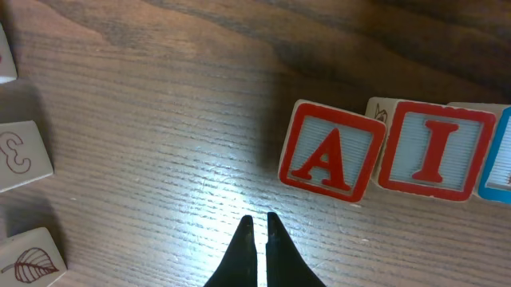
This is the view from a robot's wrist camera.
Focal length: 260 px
Relative to the gripper, the cube at (25, 164) is on the left.
Relative to the gripper, the block at (334, 138) is on the right.
The distance between the lens and the block at (334, 138) is 3 inches.
